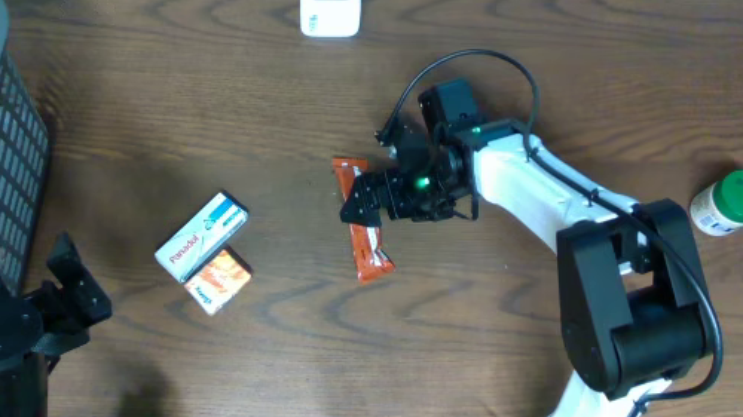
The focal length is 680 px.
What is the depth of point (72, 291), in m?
0.52
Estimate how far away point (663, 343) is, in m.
0.48
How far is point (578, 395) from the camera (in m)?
0.59
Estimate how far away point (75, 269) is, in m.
0.52
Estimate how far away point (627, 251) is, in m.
0.52
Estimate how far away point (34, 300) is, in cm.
49.2
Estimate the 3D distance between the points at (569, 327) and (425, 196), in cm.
30.6
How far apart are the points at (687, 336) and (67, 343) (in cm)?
46.0
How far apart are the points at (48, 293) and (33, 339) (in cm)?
10.5
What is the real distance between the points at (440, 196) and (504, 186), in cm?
16.8
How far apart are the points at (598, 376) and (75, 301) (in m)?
0.40
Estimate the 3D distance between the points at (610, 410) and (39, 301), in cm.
45.6
